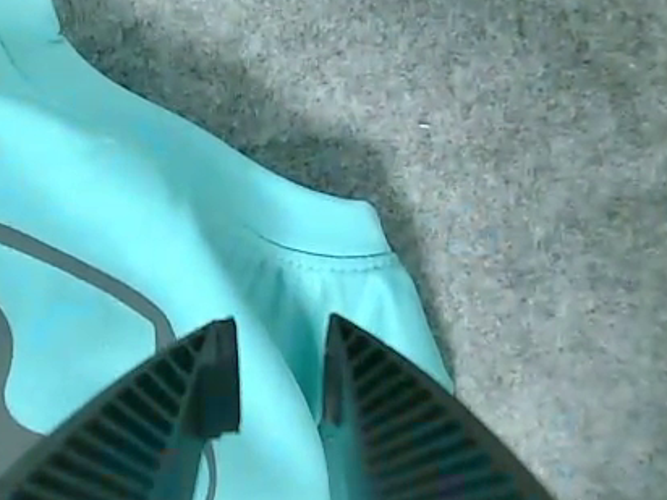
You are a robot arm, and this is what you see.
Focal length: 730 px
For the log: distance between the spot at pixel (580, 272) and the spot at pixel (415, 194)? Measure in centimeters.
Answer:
5.9 cm
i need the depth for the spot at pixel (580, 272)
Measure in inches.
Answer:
9.7 in
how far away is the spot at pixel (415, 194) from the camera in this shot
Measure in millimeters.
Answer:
243 mm
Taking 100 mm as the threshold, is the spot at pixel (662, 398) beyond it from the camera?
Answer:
Yes
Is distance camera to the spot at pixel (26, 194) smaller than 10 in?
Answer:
Yes
